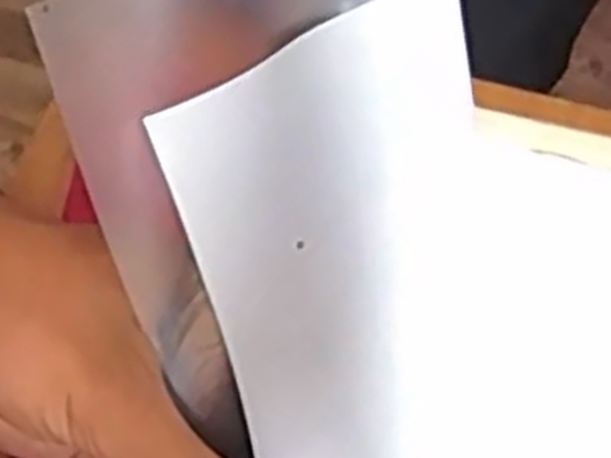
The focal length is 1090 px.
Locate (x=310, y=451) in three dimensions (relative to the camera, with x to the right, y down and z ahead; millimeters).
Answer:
(1, 52, 256)

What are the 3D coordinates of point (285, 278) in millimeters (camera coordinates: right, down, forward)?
(-5, 12, 257)

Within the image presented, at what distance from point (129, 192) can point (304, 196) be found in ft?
0.15

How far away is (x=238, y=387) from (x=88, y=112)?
0.08m

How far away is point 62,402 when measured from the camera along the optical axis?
25.2 centimetres

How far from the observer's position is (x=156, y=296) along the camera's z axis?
0.899 feet

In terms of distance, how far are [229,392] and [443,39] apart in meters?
0.10

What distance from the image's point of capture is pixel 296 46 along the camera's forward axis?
25.2 cm

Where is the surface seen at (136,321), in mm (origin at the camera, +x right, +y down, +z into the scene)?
(-43, 23, 272)

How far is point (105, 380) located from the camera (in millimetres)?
255

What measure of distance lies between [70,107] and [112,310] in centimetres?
5.1

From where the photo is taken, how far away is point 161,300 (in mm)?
275

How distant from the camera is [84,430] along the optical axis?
0.26 m

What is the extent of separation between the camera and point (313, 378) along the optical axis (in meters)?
0.25

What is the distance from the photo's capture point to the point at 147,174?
0.884 feet

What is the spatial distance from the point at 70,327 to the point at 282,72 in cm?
7.9

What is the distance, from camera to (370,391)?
0.24 metres

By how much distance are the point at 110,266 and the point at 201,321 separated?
0.087 ft
